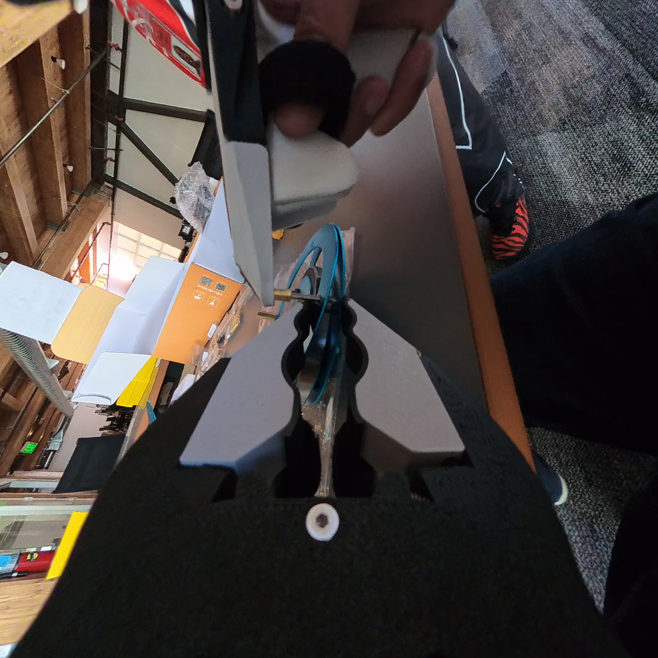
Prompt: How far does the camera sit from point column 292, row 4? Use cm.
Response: Approx. 10.0 cm

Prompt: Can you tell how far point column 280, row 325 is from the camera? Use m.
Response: Approx. 0.112 m

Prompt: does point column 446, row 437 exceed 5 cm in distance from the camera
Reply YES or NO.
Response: YES

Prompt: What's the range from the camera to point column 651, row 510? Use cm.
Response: Approx. 20.6 cm

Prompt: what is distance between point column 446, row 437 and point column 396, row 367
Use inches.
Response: Approx. 1.1 in

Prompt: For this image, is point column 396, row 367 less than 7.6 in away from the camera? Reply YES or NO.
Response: YES

